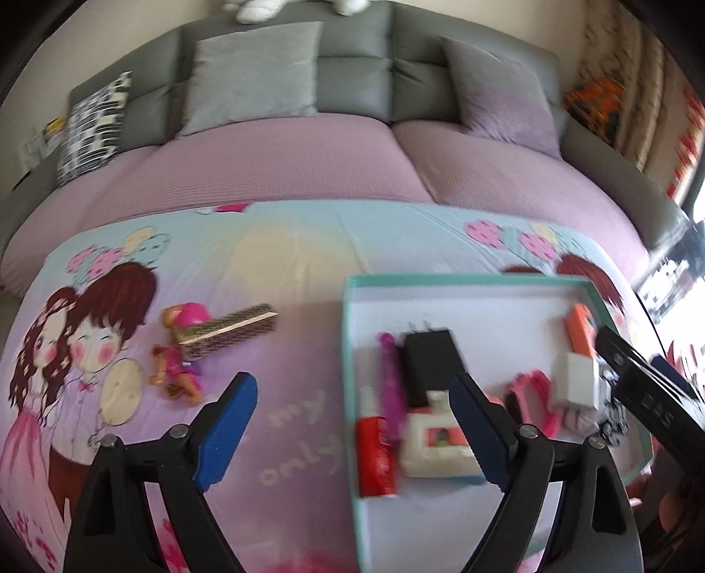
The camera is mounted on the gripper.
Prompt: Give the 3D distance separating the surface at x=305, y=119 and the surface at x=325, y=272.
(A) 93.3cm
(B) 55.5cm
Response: B

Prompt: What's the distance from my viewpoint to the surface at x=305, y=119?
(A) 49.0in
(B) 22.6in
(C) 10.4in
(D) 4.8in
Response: B

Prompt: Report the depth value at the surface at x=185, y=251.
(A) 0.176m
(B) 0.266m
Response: B

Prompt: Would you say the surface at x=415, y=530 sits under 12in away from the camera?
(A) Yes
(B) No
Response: A

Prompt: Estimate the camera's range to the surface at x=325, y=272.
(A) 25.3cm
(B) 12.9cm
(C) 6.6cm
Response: A

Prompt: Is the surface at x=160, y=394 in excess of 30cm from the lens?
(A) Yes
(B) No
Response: B

